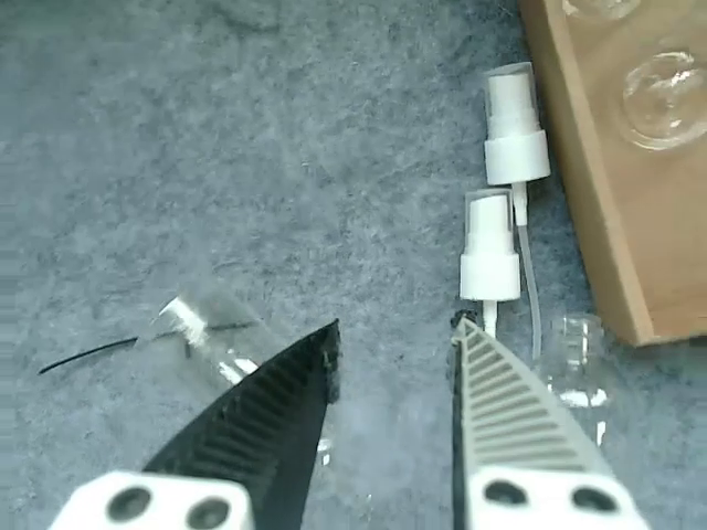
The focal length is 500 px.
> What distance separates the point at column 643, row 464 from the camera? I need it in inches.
Depth: 7.9 inches.
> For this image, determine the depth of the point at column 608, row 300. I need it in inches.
The depth is 6.9 inches.
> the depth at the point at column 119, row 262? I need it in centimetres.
I'd estimate 22.8 centimetres.
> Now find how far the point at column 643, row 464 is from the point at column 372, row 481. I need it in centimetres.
Close to 11.0 centimetres.
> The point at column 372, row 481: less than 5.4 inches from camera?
no
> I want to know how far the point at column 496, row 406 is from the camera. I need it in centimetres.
Around 9.9 centimetres.
